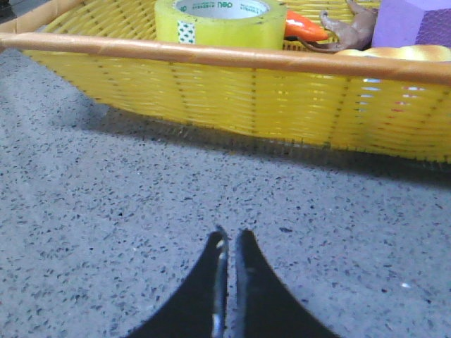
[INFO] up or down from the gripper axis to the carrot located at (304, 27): up
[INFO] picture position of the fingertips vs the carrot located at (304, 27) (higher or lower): lower
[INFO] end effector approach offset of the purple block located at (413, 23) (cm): 20
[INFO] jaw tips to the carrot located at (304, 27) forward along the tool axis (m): 0.26
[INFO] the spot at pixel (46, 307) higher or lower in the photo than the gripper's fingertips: lower
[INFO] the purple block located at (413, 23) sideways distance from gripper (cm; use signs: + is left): -15
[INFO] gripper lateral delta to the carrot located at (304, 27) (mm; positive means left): -78
